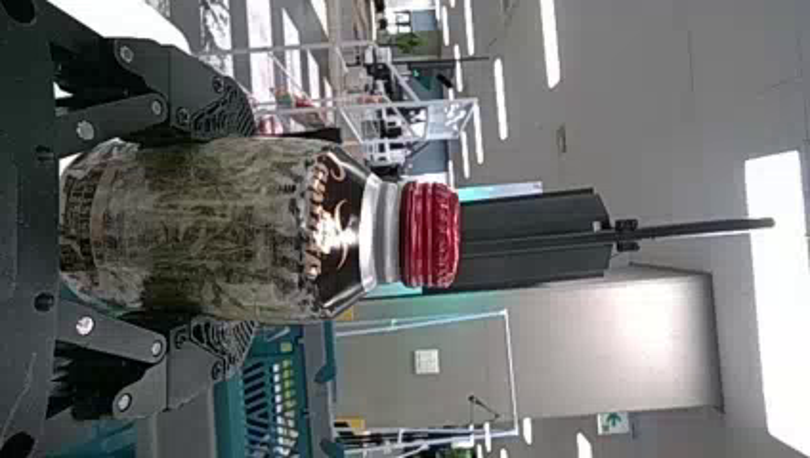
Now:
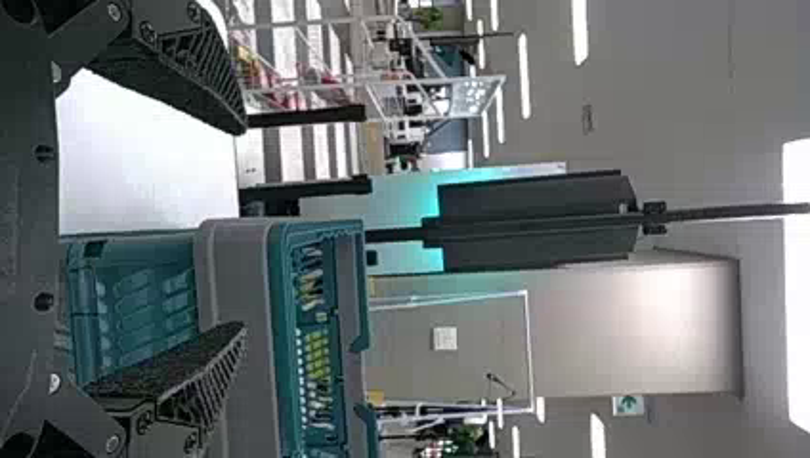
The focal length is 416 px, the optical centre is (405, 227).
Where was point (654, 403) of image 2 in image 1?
[638, 420]
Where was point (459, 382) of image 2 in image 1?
[442, 406]
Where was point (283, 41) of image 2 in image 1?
[260, 65]
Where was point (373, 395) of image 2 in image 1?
[354, 423]
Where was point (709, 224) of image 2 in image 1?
[682, 240]
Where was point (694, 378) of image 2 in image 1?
[676, 394]
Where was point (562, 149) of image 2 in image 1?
[538, 170]
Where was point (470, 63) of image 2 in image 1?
[448, 86]
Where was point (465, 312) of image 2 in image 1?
[446, 334]
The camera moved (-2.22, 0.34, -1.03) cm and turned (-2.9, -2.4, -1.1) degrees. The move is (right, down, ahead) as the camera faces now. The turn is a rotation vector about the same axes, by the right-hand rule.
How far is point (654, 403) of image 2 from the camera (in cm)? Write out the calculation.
Match in image 1: (638, 420)
Lens distortion: small
Corrected for the turn = (638, 420) rotated by (2.9, 2.4, 1.1) degrees = (652, 404)
Shift in x = 652 - 654 = -2 px, too small to triangulate
Depth ≈ 303.9 cm
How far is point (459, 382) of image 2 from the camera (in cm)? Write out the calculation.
Match in image 1: (442, 406)
Lens distortion: small
Corrected for the turn = (442, 406) rotated by (2.9, 2.4, 1.1) degrees = (456, 383)
Shift in x = 456 - 459 = -3 px, too small to triangulate
Depth ≈ 227.9 cm
